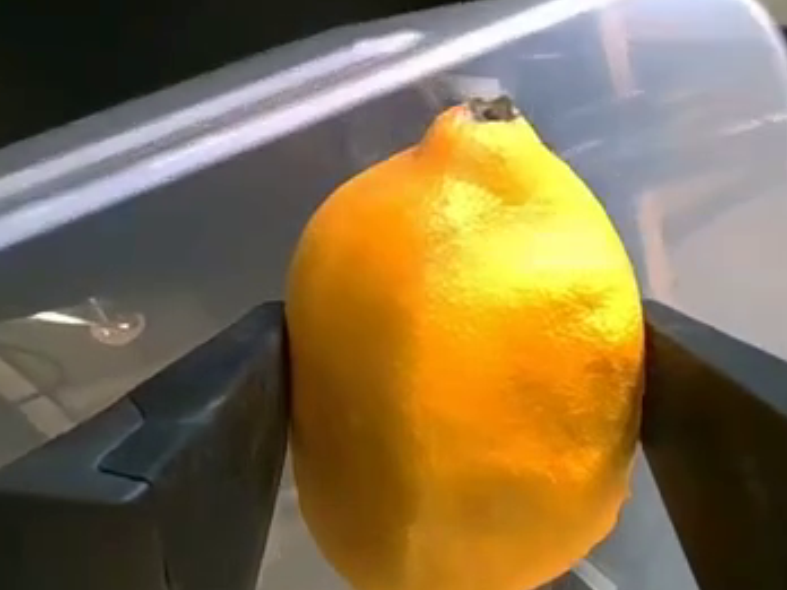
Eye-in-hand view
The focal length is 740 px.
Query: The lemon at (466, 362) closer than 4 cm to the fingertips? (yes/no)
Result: yes
